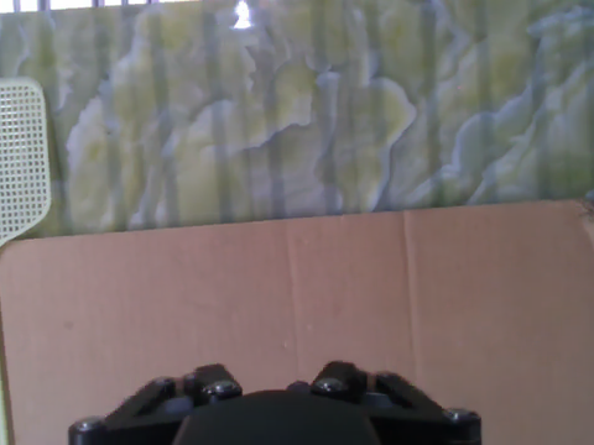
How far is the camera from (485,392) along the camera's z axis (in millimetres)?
419

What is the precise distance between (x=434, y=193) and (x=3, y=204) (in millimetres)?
317

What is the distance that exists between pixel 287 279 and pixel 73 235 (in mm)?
162

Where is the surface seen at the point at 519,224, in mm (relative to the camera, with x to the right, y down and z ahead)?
(161, 1, 411)

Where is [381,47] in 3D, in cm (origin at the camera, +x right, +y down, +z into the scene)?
(6.2, -12.8, 41.0)

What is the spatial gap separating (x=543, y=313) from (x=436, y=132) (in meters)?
0.154

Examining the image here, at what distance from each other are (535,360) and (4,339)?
391mm

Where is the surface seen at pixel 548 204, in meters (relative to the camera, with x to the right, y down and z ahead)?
(0.182, -0.013, 0.409)

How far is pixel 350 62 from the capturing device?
0.411 meters

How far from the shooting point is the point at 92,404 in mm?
415

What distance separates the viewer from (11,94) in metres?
0.404

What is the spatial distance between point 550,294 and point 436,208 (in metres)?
0.104

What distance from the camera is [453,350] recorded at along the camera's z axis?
418 millimetres

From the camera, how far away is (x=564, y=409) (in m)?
0.419

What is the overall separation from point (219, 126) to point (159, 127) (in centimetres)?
4.5

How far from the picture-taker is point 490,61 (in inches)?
16.27

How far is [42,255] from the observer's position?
409mm

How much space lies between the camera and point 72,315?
411 millimetres
